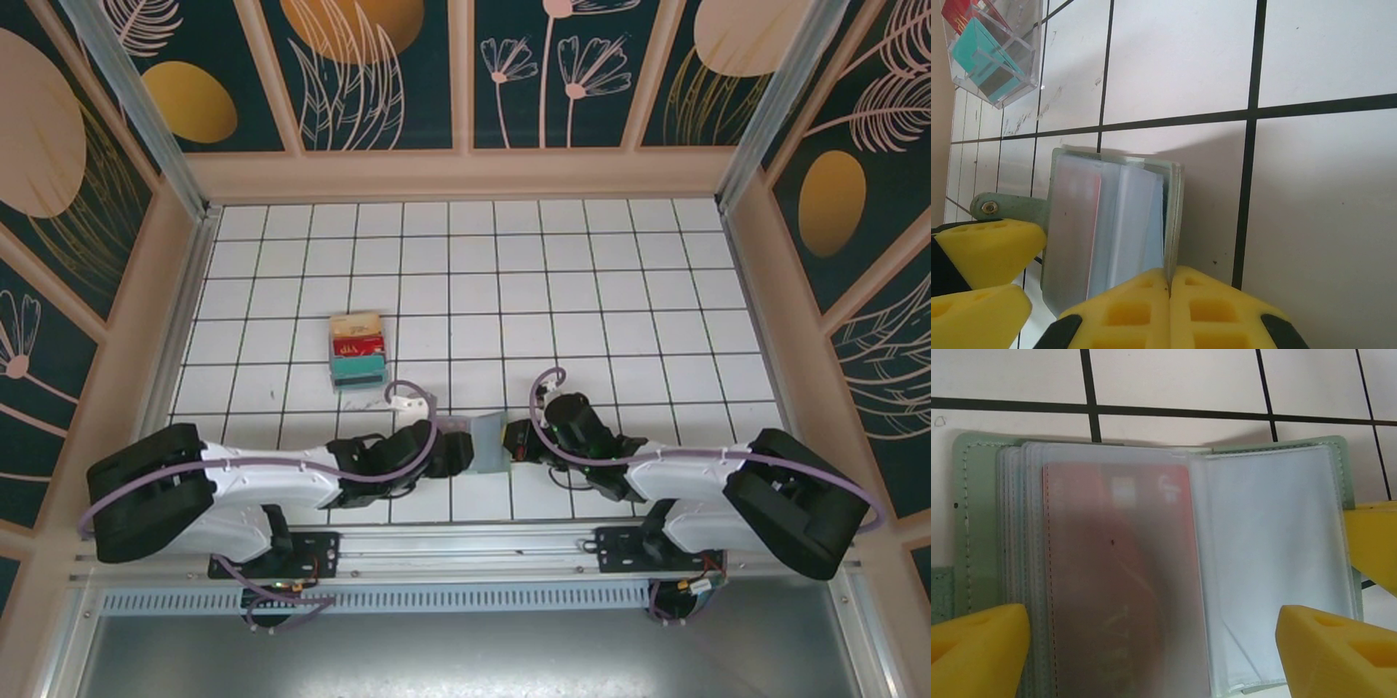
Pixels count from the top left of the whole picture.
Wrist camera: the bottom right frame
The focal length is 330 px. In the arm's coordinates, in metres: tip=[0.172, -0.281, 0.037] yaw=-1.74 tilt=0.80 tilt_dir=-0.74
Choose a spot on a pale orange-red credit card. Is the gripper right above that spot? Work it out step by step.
Pale orange-red credit card: at (1121, 573)
Spot straight below the gripper: (1129, 612)
Offset right in the image ≈ -0.003 m
Offset up in the image ≈ 0.013 m
Image right, in the arm's axes = (cos(yaw), sin(yaw)) = (cos(-1.74), sin(-1.74)) = (-0.168, -0.986)
Image up, in the arm's axes = (-sin(yaw), cos(yaw)) = (0.986, -0.168)
Move = offset right × image right + offset up × image up = -0.003 × (-0.168, -0.986) + 0.013 × (0.986, -0.168) = (0.013, 0.001) m
New position = tip + move = (0.172, -0.281) + (0.013, 0.001) = (0.185, -0.280) m
Distance to move = √(0.013² + 0.001²) = 0.013 m
Lined up (within 0.02 m)? 0.013 < 0.02, so yes
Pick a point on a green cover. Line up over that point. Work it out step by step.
Green cover: at (973, 540)
Spot straight below the gripper: (1129, 612)
Offset right in the image ≈ -0.047 m
Offset up in the image ≈ 0.022 m
Image right, in the arm's axes = (cos(yaw), sin(yaw)) = (cos(-1.74), sin(-1.74)) = (-0.168, -0.986)
Image up, in the arm's axes = (-sin(yaw), cos(yaw)) = (0.986, -0.168)
Move = offset right × image right + offset up × image up = -0.047 × (-0.168, -0.986) + 0.022 × (0.986, -0.168) = (0.030, 0.043) m
New position = tip + move = (0.172, -0.281) + (0.030, 0.043) = (0.202, -0.238) m
Distance to move = √(0.030² + 0.043²) = 0.052 m
Lined up before moving (within 0.02 m)? 0.052 ≥ 0.02, so no
